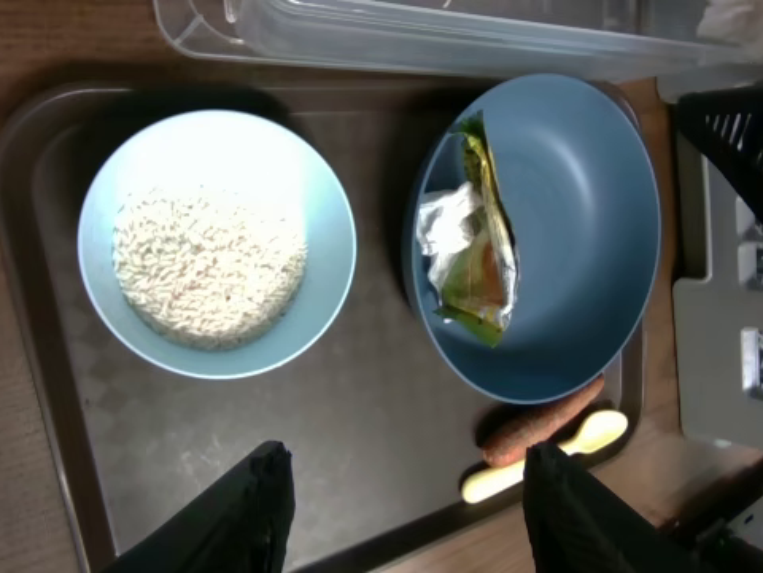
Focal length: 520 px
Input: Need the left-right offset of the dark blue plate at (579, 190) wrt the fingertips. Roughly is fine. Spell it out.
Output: Thirteen centimetres right.
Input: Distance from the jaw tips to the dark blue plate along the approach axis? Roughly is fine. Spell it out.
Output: Thirty centimetres.
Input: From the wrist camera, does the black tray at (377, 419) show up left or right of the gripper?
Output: Left.
